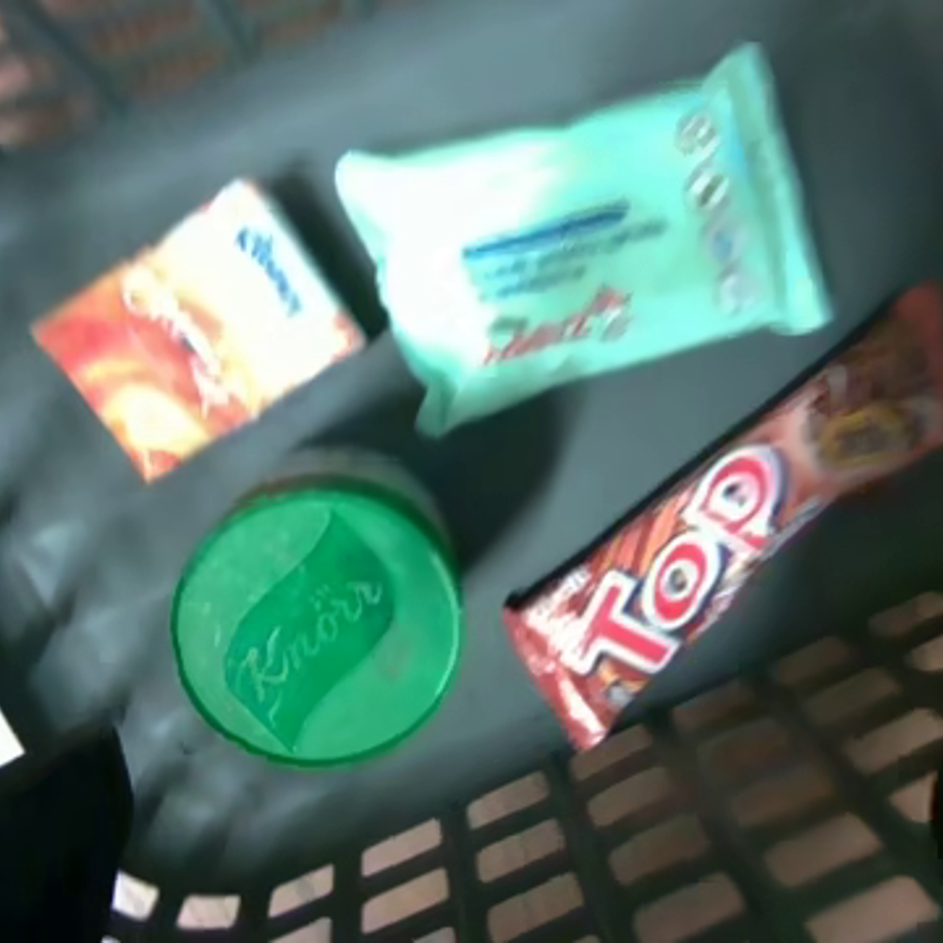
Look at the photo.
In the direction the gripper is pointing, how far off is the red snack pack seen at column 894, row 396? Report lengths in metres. 0.186 m along the approach axis.
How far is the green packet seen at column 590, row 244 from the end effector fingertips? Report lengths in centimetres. Approximately 18.4 cm.
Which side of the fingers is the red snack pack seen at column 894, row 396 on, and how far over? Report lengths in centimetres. Roughly 11.9 cm right.
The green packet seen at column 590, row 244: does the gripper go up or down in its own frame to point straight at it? Move the gripper up.
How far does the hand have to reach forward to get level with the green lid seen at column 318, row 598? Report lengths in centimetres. Something like 8.8 cm.
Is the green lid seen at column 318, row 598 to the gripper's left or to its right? left
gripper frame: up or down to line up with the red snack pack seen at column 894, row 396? Go down.
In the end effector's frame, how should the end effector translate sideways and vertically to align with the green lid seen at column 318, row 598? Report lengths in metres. You'd move 0.046 m left and 0.037 m down.
